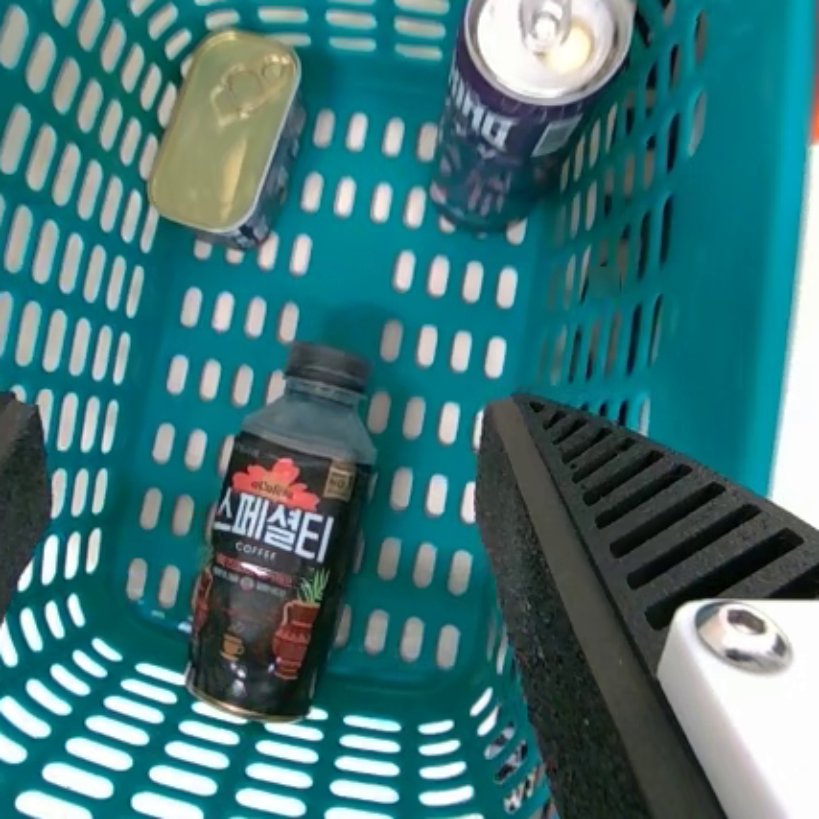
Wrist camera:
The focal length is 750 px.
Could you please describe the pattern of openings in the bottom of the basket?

The bottom of the basket has rows of elongated, rounded slots.

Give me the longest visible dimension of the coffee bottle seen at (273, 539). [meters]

Around 0.161 m, longest side.

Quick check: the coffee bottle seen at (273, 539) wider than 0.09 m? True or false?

false

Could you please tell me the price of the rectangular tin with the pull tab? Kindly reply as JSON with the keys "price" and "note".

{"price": null, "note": "The price of the tin cannot be told from this photo."}

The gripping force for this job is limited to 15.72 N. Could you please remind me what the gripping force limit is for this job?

The gripping force limit for this job is 15.72 N.

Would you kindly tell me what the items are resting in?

They are resting in a teal plastic basket.

